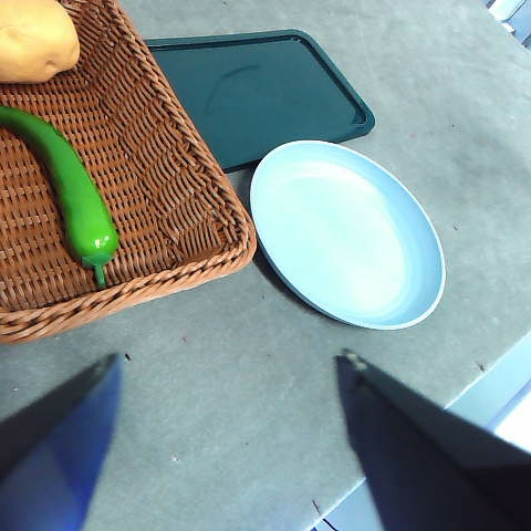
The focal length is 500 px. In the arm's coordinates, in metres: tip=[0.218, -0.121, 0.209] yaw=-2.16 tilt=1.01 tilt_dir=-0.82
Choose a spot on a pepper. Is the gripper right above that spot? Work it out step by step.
Pepper: pixel (93, 238)
Going straight down, the gripper lands at: (112, 503)
Error right in the picture ≈ -0.040 m
Error up in the picture ≈ 0.142 m
Picture right, in the arm's axes = (cos(yaw), sin(yaw)) = (cos(-2.16), sin(-2.16)) = (-0.556, -0.831)
Picture up, in the arm's axes = (-sin(yaw), cos(yaw)) = (0.831, -0.556)
Move = error right × picture right + error up × picture up = -0.040 × (-0.556, -0.831) + 0.142 × (0.831, -0.556) = (0.140, -0.046) m
Target = tip + move = (0.218, -0.121) + (0.140, -0.046) = (0.358, -0.167) m
Length of the move = √(0.140² + (-0.046)²) = 0.147 m
Lined up (within 0.02 m)? 0.147 ≥ 0.02, so no
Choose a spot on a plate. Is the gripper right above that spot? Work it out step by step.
Plate: pixel (346, 235)
Going straight down, the gripper lands at: (112, 503)
Error right in the picture ≈ 0.185 m
Error up in the picture ≈ 0.239 m
Picture right, in the arm's axes = (cos(yaw), sin(yaw)) = (cos(-2.16), sin(-2.16)) = (-0.556, -0.831)
Picture up, in the arm's axes = (-sin(yaw), cos(yaw)) = (0.831, -0.556)
Move = error right × picture right + error up × picture up = 0.185 × (-0.556, -0.831) + 0.239 × (0.831, -0.556) = (0.096, -0.287) m
Target = tip + move = (0.218, -0.121) + (0.096, -0.287) = (0.314, -0.408) m
Length of the move = √(0.096² + (-0.287)²) = 0.303 m
Lined up (within 0.02 m)? 0.303 ≥ 0.02, so no
